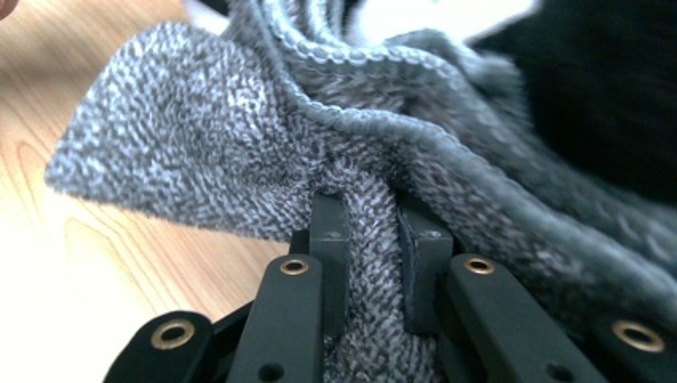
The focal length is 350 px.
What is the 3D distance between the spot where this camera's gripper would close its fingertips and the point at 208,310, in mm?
83

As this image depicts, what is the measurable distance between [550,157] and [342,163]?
0.159 feet

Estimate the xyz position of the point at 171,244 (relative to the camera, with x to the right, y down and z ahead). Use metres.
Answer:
(-0.076, 0.025, 0.157)

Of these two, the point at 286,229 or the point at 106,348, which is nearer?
the point at 286,229

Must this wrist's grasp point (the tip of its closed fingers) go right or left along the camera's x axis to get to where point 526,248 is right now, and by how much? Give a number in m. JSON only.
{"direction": "right", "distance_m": 0.033}

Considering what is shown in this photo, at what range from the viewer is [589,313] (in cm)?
7.1

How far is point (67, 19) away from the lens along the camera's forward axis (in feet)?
0.733

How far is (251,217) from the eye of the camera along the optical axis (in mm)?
104

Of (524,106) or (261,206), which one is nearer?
(524,106)

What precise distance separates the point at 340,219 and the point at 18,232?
16.9 cm

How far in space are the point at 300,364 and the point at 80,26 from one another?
268mm

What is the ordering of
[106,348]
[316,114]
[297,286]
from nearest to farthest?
[297,286]
[316,114]
[106,348]

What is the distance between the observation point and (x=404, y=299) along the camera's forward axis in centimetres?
8.2

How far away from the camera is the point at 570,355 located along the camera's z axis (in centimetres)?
4.9

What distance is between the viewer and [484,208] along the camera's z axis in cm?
7.9

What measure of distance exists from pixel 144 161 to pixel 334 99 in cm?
5.8

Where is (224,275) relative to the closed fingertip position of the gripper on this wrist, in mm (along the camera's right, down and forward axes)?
(-58, 30, 39)

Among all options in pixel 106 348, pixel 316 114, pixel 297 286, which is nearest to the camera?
pixel 297 286

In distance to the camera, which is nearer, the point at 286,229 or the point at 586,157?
the point at 586,157

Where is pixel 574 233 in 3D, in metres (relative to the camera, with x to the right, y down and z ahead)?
(0.048, 0.009, 0.071)

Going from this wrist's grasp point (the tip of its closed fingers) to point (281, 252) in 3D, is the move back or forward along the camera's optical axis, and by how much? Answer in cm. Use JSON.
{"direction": "forward", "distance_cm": 4.3}

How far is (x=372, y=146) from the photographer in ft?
0.291

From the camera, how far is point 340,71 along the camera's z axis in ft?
0.289

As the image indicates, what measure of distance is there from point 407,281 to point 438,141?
0.033 meters

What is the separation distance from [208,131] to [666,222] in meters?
0.107

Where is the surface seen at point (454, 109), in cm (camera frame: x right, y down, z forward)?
(2.7, -1.9, 8.1)

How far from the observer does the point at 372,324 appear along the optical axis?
0.081 meters
